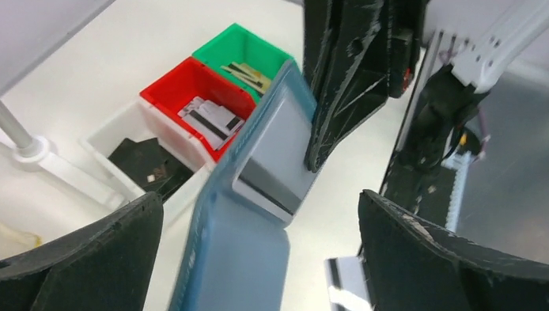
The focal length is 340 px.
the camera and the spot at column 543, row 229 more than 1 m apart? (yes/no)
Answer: No.
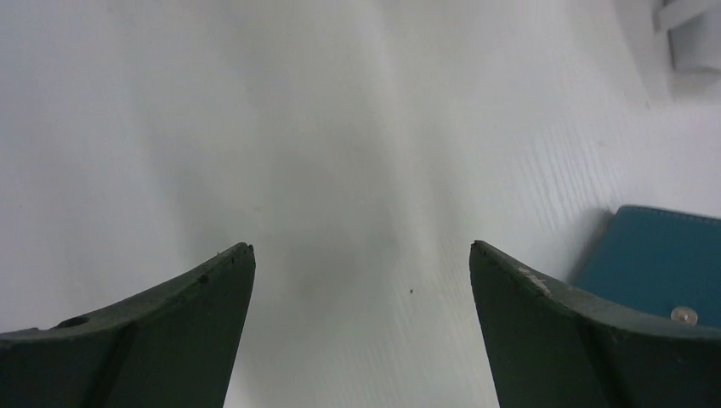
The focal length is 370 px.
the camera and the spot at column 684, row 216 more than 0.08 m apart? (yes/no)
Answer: Yes.
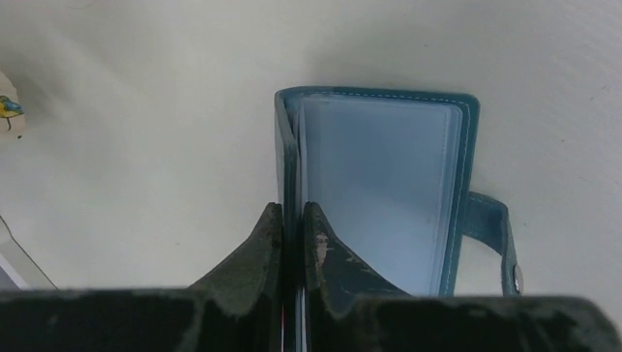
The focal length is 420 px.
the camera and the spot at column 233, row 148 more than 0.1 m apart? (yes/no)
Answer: Yes.
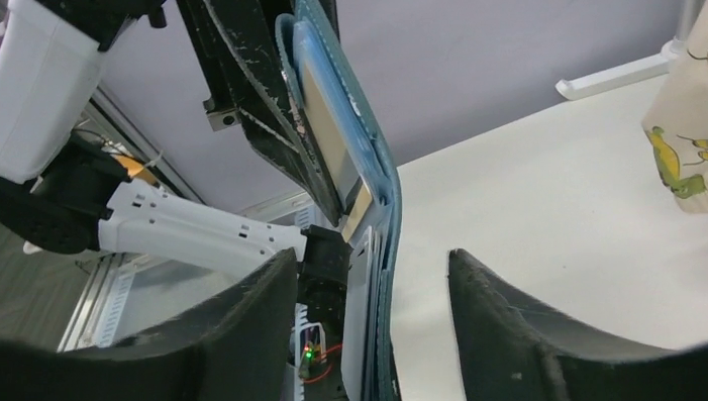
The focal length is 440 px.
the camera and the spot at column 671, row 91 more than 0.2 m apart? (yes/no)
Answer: Yes.
